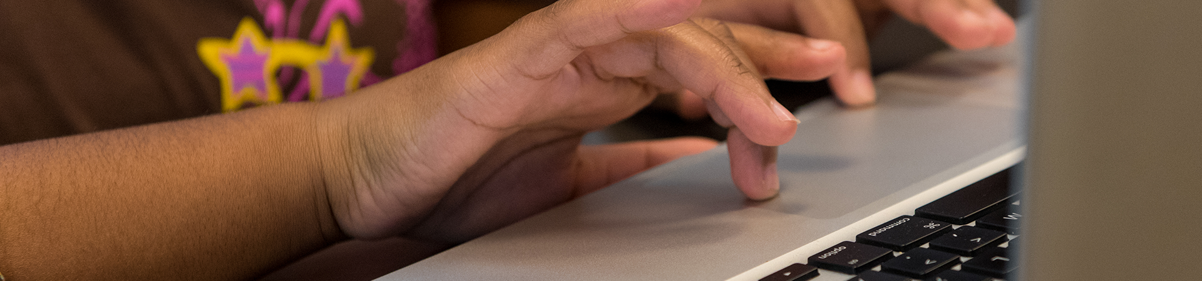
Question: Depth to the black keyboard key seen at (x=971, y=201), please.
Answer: around 243 millimetres

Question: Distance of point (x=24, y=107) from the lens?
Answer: around 359 millimetres

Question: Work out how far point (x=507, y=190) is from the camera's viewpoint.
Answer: around 334 millimetres

